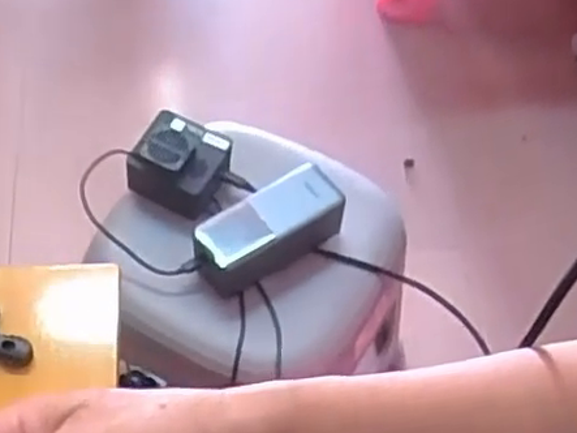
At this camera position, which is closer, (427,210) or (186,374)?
(186,374)

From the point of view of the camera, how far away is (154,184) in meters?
0.726

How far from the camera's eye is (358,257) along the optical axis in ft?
2.436

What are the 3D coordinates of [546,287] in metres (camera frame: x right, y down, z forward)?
(0.338, 0.097, 1.150)

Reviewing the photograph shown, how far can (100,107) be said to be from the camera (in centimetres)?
159.0

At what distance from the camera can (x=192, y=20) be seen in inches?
56.85

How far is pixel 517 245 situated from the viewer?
1194 millimetres

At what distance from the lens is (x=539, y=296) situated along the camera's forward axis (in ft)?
3.718

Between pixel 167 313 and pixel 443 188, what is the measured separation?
60.9 centimetres

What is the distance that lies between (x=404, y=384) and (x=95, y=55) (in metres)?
1.218

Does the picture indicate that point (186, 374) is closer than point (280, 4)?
Yes

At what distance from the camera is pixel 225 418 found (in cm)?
32.7

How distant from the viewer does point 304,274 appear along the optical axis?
2.392 ft

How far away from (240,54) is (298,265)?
0.863m

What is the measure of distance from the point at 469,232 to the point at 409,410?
85.8cm

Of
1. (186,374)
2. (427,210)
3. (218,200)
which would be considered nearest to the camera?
(186,374)

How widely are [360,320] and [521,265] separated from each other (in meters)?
0.545

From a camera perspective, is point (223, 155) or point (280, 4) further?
point (280, 4)

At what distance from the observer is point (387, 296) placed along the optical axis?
74.6 cm

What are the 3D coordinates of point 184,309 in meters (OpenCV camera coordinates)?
(-0.092, 0.081, 0.695)

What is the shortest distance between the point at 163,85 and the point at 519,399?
4.213ft

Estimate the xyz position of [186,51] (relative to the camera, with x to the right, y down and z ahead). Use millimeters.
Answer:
(-193, -303, 1505)

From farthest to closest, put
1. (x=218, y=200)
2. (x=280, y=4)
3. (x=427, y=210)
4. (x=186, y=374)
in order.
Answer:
(x=280, y=4), (x=427, y=210), (x=218, y=200), (x=186, y=374)
